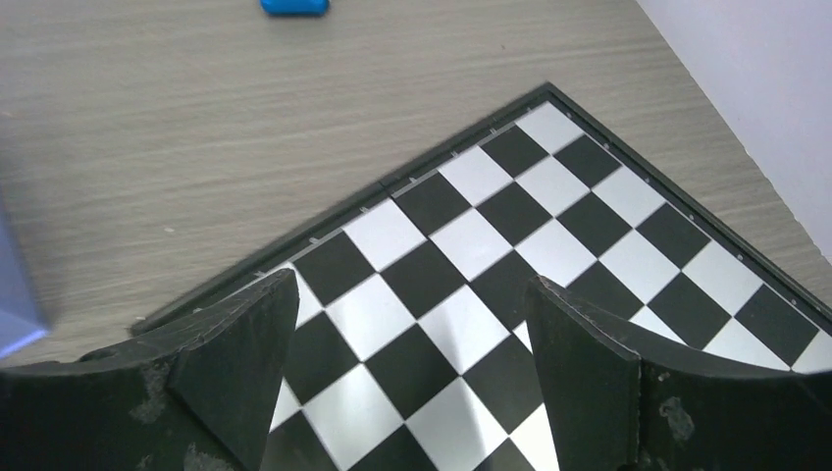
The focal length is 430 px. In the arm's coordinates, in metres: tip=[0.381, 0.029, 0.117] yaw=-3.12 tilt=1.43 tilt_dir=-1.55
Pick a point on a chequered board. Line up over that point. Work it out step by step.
Chequered board: pixel (411, 392)
Going straight down, the gripper lands at: (408, 351)
Gap right in the picture ≈ 0.003 m
Gap up in the picture ≈ -0.020 m
Picture right, in the arm's axes = (cos(yaw), sin(yaw)) = (cos(-3.12), sin(-3.12)) = (-1.000, -0.022)
Picture up, in the arm's axes = (-sin(yaw), cos(yaw)) = (0.022, -1.000)
Move = gap right · picture right + gap up · picture up = 0.003 · (-1.000, -0.022) + (-0.020) · (0.022, -1.000) = (-0.003, 0.020) m
New position = tip + move = (0.381, 0.029) + (-0.003, 0.020) = (0.378, 0.049) m
Distance to move = √((-0.003)² + 0.020²) = 0.02022 m
Lined up before the move (within 0.02 m)? 0.02022 ≥ 0.02, so no
